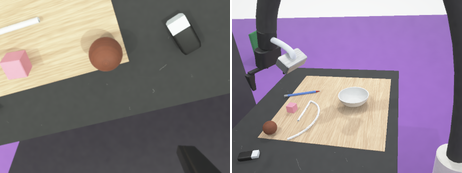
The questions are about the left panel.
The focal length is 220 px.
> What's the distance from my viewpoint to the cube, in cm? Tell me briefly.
Approximately 27.2 cm.
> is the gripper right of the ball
No
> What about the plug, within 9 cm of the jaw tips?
No
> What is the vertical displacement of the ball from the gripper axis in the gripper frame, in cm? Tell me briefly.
About 0.1 cm up.
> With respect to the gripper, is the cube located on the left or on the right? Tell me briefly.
Easy: left.
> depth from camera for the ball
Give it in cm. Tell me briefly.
24.8 cm from the camera.
